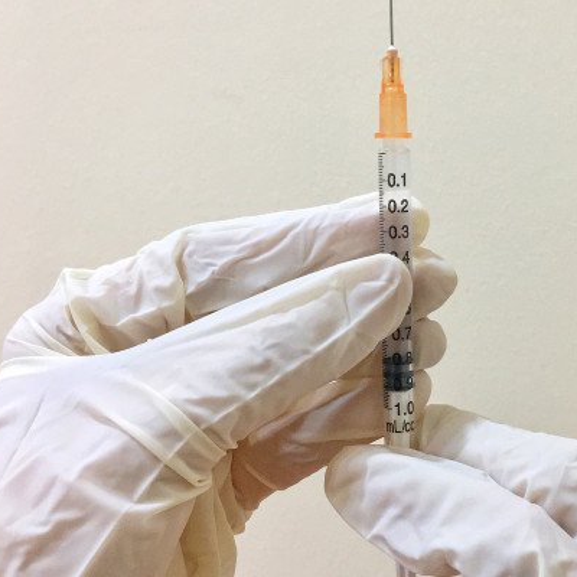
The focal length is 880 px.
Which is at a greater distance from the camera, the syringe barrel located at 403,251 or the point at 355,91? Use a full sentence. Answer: Of the syringe barrel located at 403,251 and the point at 355,91, the camera is farther from the point at 355,91.
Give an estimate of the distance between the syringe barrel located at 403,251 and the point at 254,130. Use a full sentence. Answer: A string stretched from the syringe barrel located at 403,251 to the point at 254,130 would measure 8.4 cm.
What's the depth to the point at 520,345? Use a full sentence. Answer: In camera coordinates, the point at 520,345 has a depth of 25.2 cm.
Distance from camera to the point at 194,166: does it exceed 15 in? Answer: no
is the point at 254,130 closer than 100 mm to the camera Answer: no
